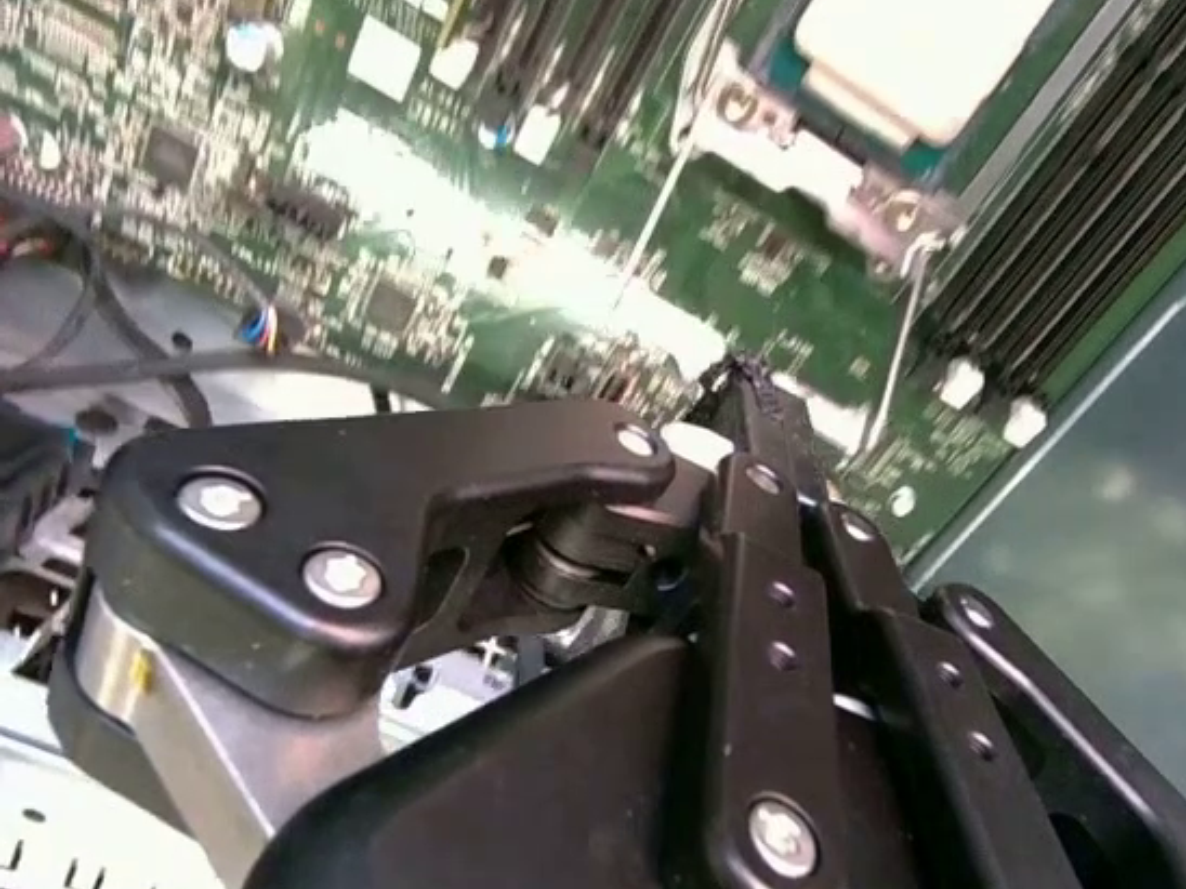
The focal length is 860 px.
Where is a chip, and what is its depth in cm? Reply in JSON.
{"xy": [169, 152], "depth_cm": 19.9}
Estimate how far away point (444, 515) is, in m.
0.090
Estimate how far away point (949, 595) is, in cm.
12.7
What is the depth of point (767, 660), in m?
0.084
